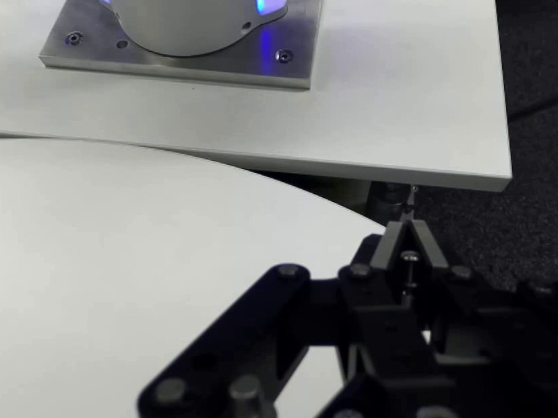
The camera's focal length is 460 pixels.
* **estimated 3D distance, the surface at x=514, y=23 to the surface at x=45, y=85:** 142.4 centimeters
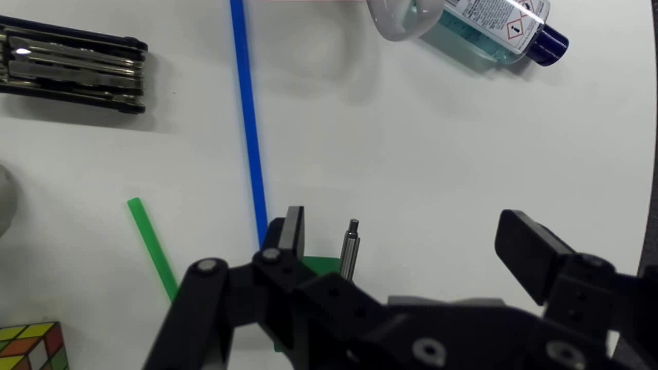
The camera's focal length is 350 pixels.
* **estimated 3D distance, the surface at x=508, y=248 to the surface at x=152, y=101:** 22.7 centimeters
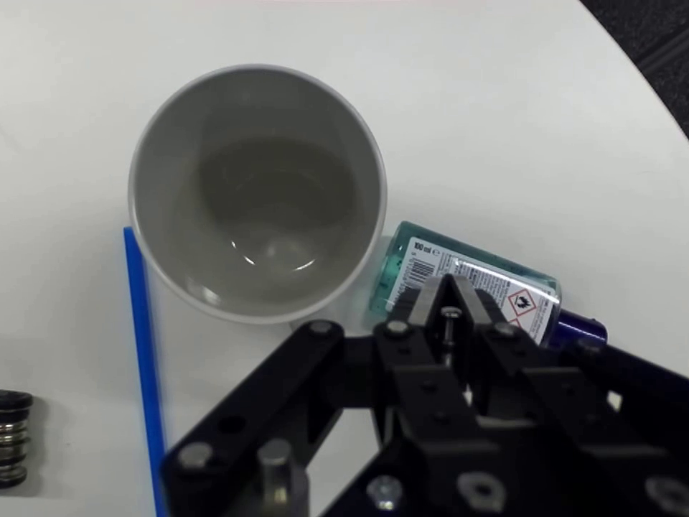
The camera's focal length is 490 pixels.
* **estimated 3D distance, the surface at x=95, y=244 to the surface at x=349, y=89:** 16.3 centimeters
